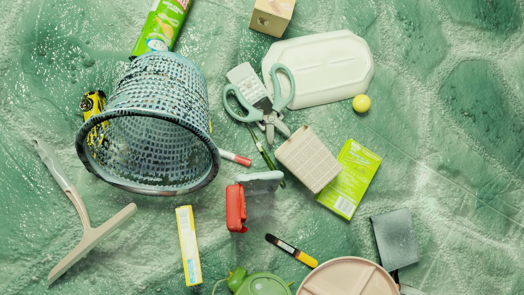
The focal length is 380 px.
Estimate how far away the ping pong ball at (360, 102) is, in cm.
83.0
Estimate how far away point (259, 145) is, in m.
0.786
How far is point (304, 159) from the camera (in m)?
0.717
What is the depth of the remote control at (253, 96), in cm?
79.8
